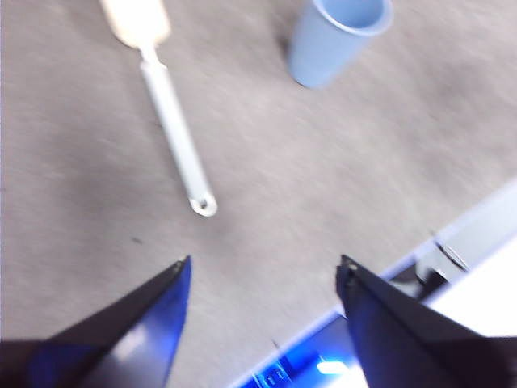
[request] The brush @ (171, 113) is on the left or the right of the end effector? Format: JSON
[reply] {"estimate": "left"}
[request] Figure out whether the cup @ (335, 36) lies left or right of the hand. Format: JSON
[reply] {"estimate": "right"}
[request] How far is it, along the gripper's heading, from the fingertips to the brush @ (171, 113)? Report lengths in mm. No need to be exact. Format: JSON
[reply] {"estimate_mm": 252}
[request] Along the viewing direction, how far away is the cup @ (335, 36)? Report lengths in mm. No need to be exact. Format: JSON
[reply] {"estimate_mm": 357}
